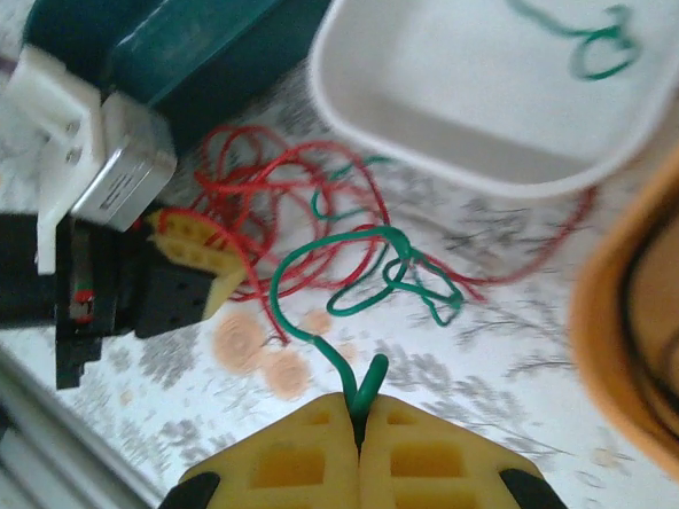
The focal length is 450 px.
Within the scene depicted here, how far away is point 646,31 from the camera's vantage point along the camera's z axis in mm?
227

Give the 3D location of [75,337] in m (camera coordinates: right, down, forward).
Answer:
(-0.115, 0.036, 0.197)

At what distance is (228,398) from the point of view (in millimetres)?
291

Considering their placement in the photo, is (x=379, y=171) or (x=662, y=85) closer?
(x=662, y=85)

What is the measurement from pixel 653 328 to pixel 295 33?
0.852ft

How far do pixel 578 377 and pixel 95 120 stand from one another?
0.243 meters

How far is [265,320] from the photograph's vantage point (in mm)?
291

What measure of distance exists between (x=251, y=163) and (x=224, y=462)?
0.270 m

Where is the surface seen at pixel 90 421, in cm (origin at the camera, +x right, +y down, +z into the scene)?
(-18.3, 12.3, 33.3)

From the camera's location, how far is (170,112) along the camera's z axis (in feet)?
0.929

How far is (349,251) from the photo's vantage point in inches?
10.86

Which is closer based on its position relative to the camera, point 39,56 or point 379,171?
point 39,56

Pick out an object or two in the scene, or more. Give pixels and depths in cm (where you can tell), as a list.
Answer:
- white tray (442,124): 26.5 cm
- red cable (270,181)
- orange bowl (602,319)
- black cable (671,342)
- green cable (397,242)

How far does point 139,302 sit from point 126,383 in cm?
13.3

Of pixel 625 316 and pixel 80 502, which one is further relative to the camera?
pixel 80 502

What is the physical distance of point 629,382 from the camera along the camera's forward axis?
20.2 cm

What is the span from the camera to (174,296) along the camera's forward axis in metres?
0.230

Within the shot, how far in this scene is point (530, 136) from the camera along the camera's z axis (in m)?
0.243
